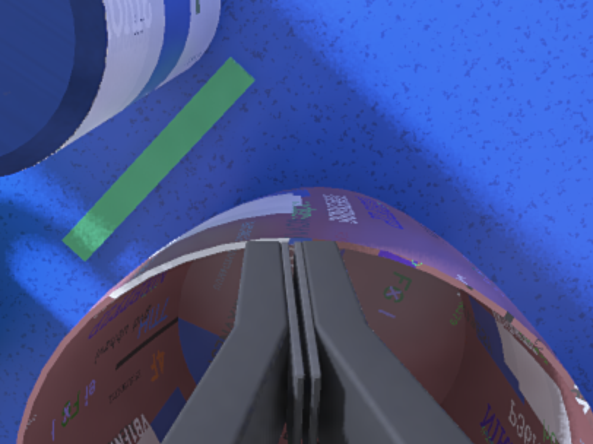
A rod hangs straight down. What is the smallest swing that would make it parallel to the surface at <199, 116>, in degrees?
90
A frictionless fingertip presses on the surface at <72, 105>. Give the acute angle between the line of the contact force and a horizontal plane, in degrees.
45
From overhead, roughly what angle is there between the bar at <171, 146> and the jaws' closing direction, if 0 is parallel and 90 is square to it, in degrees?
48
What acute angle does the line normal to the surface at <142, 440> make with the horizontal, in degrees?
11
